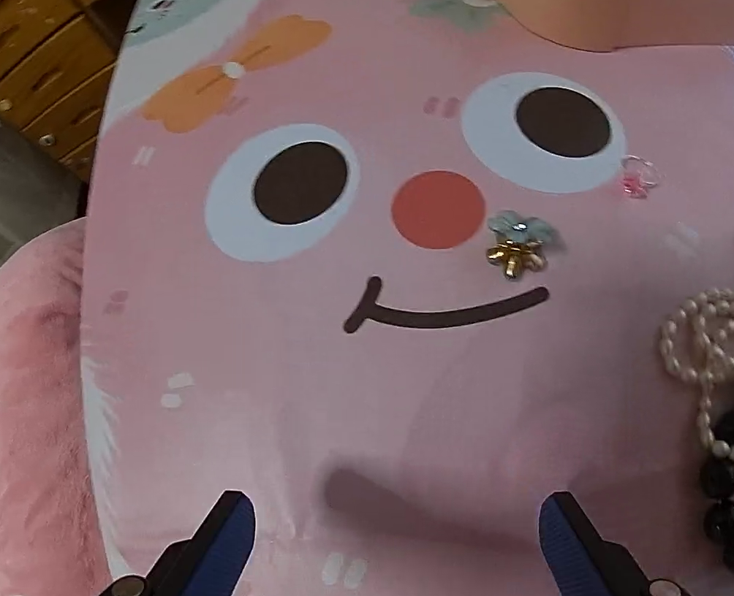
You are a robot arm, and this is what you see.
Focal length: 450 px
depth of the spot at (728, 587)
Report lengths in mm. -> It's roughly 94 millimeters from the lens.
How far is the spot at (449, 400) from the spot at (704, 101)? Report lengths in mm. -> ~194 millimeters
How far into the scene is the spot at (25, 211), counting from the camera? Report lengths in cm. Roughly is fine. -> Somewhere near 92 centimeters.
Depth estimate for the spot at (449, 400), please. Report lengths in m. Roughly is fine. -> 0.14 meters, roughly.
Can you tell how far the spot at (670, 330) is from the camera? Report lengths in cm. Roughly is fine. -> Roughly 13 centimeters from the viewpoint.
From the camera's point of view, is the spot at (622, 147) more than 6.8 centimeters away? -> yes
